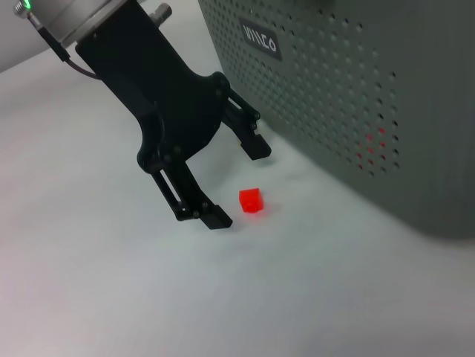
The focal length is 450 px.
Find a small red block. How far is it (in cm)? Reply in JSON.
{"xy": [251, 199], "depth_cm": 34.3}
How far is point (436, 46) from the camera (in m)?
0.191
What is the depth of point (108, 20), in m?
0.245
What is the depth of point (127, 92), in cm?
26.6
